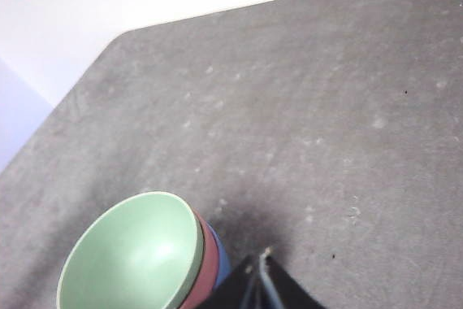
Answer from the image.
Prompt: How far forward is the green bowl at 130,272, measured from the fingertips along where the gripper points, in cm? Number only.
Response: 21.9

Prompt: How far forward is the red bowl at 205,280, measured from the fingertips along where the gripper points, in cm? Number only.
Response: 14.8

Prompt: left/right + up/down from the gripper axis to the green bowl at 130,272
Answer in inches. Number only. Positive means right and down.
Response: -5.3, 5.8

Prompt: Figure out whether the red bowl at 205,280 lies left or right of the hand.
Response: left

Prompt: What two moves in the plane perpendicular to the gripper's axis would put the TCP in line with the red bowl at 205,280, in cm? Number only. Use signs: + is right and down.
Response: -4.4, 10.9

